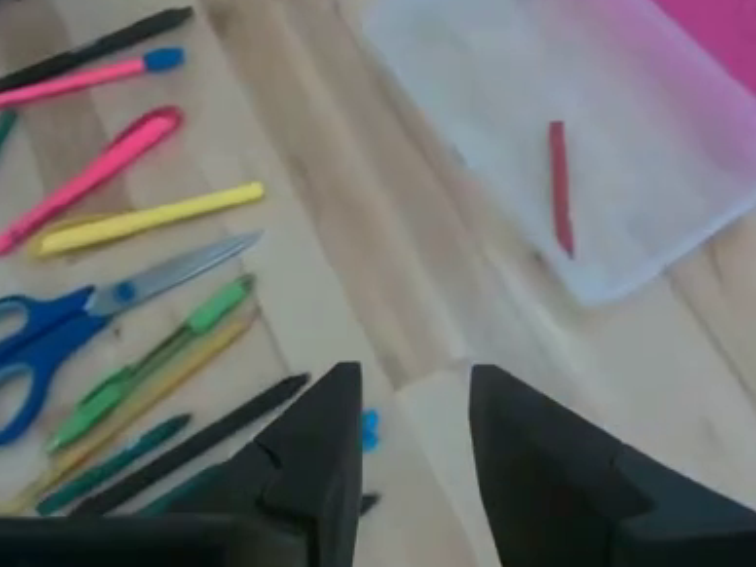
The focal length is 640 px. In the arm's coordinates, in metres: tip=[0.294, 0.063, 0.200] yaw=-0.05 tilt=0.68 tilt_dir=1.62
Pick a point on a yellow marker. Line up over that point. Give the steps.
Yellow marker: pixel (84, 232)
Where the gripper would land: (412, 452)
Error right in the picture ≈ -0.183 m
Error up in the picture ≈ 0.119 m
Picture right, in the arm's axes = (cos(yaw), sin(yaw)) = (cos(-0.05), sin(-0.05)) = (0.999, -0.050)
Picture up, in the arm's axes = (-sin(yaw), cos(yaw)) = (0.050, 0.999)
Move = error right · picture right + error up · picture up = -0.183 · (0.999, -0.050) + 0.119 · (0.050, 0.999) = (-0.177, 0.128) m
Goal = tip + move = (0.294, 0.063) + (-0.177, 0.128) = (0.117, 0.191) m
Length of the move = √((-0.177)² + 0.128²) = 0.218 m
Lined up to begin with (within 0.02 m)? 0.218 ≥ 0.02, so no
